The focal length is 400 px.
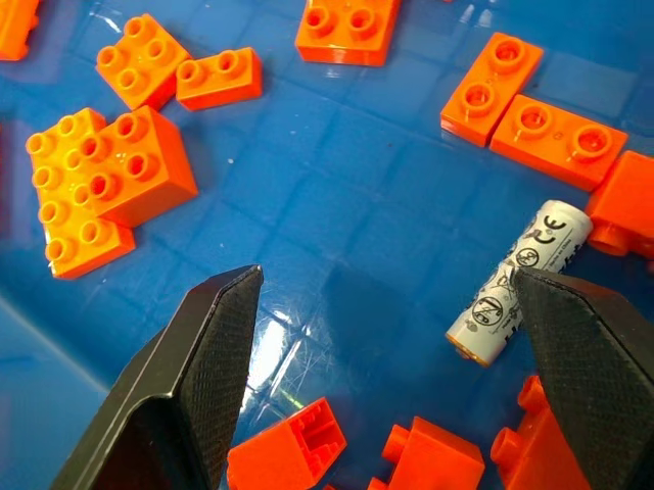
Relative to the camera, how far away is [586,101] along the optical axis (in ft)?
0.40

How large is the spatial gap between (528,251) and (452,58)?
70 mm

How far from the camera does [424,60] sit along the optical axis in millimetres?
138

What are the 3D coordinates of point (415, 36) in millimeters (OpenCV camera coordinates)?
(32, -73, 140)

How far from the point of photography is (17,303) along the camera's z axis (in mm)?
159

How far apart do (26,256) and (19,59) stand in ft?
0.33

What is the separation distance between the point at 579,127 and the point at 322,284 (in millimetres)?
89

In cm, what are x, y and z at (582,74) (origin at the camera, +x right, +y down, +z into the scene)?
(8.1, -5.3, 12.4)

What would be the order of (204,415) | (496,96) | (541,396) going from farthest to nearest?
(496,96), (541,396), (204,415)

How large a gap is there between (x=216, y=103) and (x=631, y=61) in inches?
5.45

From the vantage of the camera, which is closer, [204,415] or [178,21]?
[204,415]

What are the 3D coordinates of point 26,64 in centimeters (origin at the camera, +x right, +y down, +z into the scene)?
(-13.8, -8.4, 18.5)

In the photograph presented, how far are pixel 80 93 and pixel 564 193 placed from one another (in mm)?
192

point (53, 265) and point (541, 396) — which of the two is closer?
point (541, 396)

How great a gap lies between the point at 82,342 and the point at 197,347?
4.39 inches

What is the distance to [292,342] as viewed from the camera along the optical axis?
13.0 cm

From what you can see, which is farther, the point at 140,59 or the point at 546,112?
the point at 140,59

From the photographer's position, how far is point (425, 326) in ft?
0.40

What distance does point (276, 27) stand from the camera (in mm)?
156

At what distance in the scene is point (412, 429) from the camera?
106mm

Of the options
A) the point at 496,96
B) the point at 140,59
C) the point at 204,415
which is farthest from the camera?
the point at 140,59

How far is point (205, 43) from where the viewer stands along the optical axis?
0.16m

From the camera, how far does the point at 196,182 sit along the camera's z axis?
150mm
